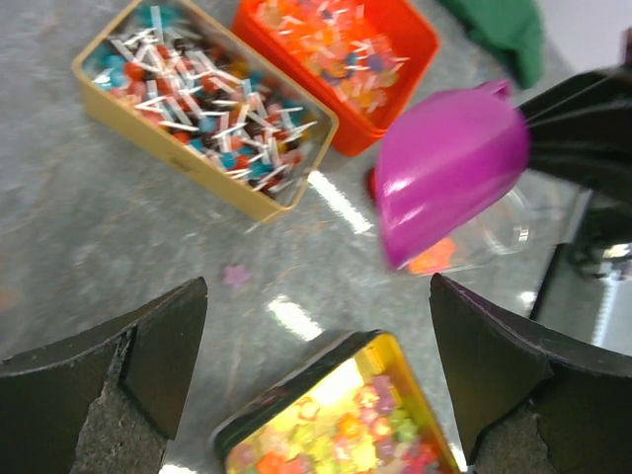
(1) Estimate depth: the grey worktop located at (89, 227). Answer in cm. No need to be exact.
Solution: 30 centimeters
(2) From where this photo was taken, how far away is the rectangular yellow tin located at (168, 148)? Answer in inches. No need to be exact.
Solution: 12 inches
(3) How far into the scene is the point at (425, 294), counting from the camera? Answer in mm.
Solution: 439 millimeters
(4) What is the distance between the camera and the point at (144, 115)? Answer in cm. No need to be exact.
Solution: 31 centimeters
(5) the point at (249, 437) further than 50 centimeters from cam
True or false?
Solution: false
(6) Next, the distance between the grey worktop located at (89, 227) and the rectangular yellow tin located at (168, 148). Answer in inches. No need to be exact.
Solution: 3 inches
